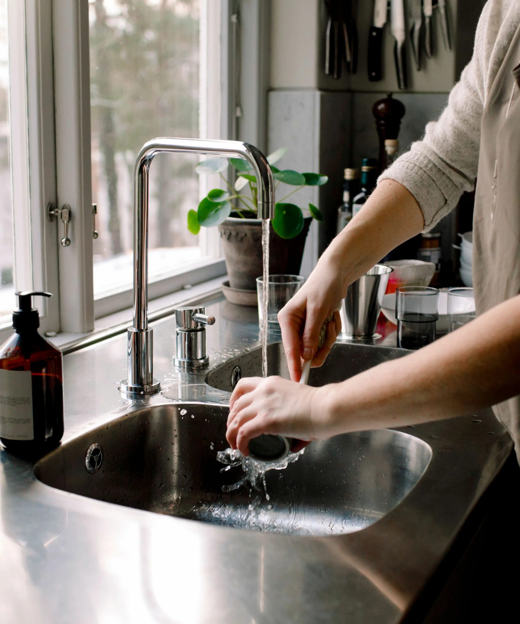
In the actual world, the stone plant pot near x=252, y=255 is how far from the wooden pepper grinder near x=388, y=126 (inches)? 21.2 in
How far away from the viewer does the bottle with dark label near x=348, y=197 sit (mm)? 2338 mm
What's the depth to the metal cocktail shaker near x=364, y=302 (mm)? 1921 mm
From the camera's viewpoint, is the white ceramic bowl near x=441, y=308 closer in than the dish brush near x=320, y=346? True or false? false
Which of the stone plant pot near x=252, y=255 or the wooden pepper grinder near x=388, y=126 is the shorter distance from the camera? the stone plant pot
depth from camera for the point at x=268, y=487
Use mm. 1619 mm
